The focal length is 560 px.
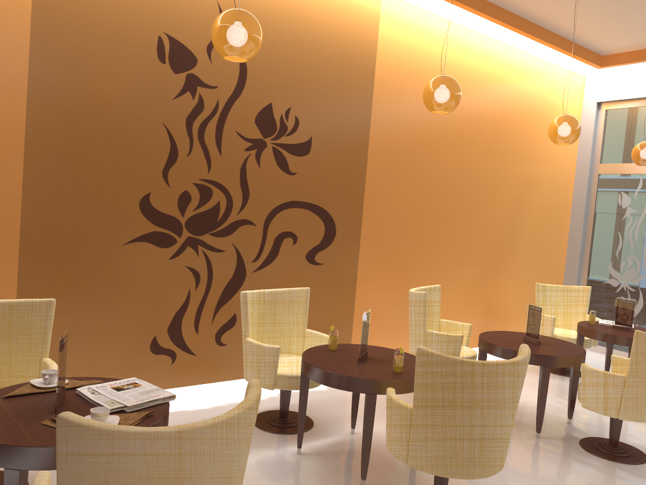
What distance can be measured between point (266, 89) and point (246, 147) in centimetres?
55

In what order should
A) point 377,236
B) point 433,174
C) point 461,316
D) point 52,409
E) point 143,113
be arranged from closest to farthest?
point 52,409, point 143,113, point 377,236, point 433,174, point 461,316

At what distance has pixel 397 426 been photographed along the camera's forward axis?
3.04m

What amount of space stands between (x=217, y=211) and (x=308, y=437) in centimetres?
196

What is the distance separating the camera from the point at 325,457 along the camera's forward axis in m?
3.80

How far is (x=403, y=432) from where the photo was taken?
118 inches

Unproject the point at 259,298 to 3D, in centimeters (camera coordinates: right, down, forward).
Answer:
(-51, 45, 450)

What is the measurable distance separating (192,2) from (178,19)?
0.61 feet

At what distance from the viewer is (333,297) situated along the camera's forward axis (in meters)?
5.58

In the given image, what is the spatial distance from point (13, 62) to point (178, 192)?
143 centimetres

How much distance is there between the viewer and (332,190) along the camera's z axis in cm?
544

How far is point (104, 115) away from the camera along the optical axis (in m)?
4.09

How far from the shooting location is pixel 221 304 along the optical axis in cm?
482

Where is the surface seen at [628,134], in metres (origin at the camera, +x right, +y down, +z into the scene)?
(4.16, -1.47, 7.62)

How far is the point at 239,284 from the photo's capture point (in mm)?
4912

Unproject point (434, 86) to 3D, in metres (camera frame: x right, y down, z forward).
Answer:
(0.85, -1.18, 4.23)

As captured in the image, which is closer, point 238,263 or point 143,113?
point 143,113

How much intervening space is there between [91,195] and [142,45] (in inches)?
46.9

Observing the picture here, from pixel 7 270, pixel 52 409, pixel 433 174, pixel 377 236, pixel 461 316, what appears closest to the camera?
pixel 52 409

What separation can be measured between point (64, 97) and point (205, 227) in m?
1.43

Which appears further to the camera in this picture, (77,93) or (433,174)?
(433,174)

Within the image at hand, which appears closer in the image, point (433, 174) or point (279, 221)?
point (279, 221)

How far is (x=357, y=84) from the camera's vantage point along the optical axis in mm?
5499
